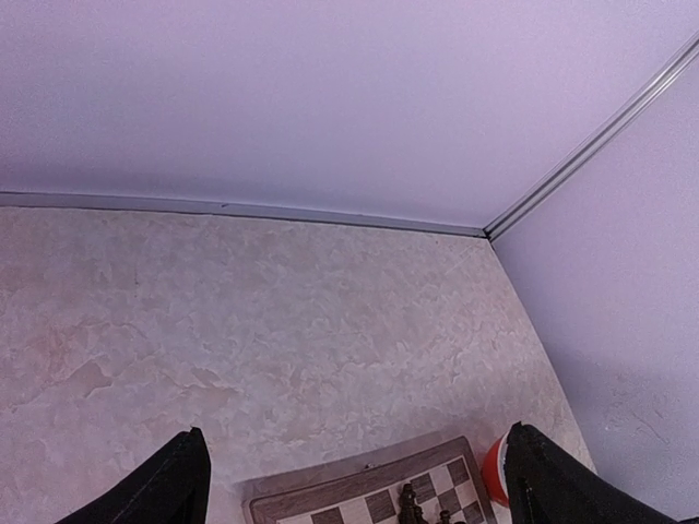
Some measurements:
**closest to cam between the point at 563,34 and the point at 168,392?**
the point at 168,392

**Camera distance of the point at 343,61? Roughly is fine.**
0.38 m

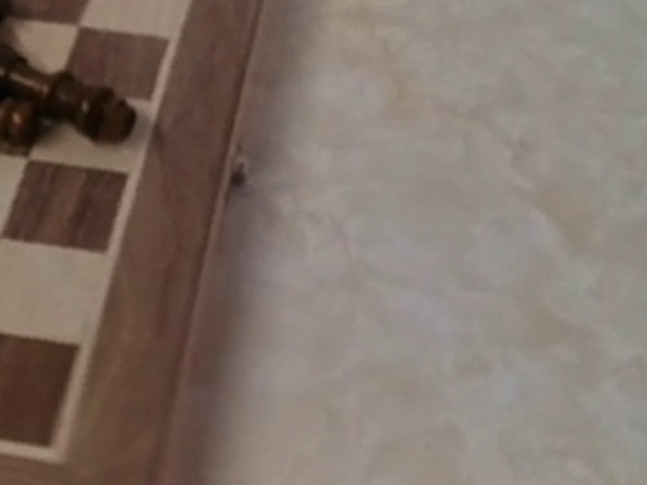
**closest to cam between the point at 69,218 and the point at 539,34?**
the point at 69,218

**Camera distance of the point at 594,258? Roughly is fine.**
0.35 m

